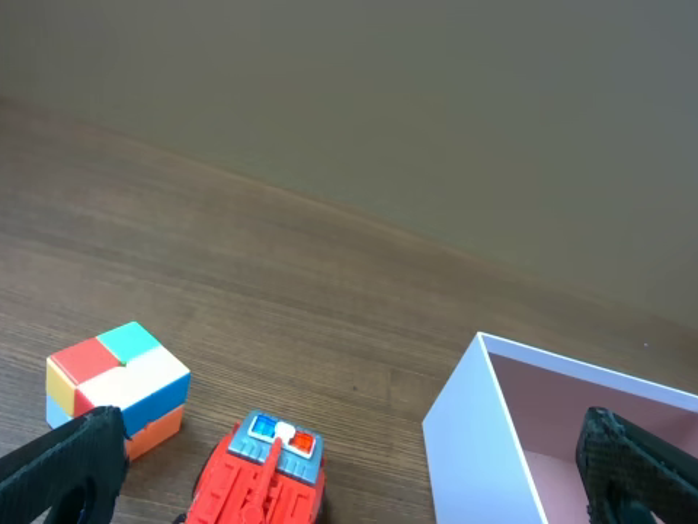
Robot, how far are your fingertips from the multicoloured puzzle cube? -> roughly 7.2 inches
